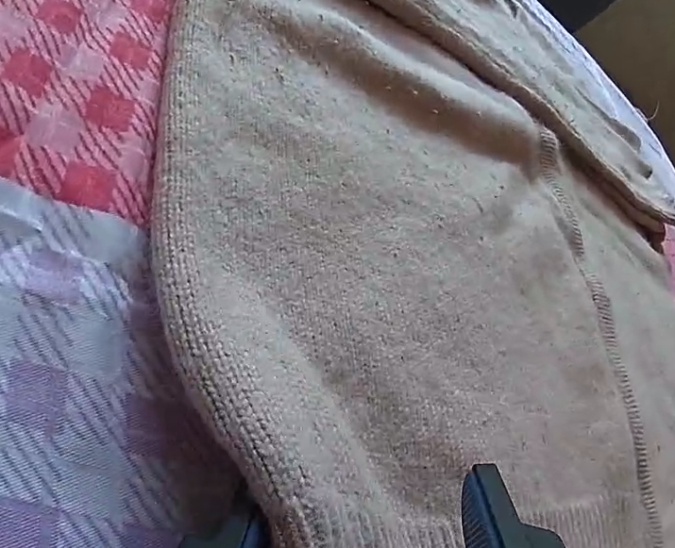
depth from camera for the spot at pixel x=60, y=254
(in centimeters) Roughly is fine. 11 cm
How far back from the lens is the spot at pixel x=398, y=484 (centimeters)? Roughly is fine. 14 cm
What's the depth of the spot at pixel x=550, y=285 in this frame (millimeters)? 253 mm
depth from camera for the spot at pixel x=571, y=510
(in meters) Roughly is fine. 0.19 m
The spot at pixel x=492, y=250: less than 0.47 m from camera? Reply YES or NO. YES
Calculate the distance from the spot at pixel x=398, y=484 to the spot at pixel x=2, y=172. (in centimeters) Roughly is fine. 12 cm
